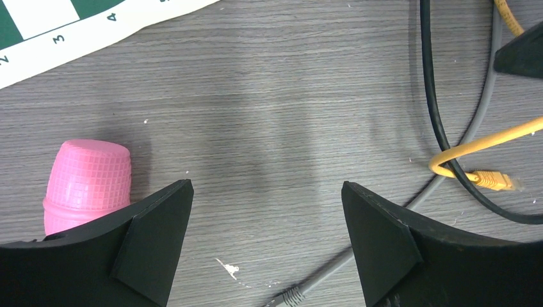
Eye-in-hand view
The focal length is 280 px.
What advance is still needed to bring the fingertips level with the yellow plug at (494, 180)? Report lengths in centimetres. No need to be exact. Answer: 5 cm
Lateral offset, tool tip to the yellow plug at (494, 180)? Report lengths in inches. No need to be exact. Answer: right by 8 in
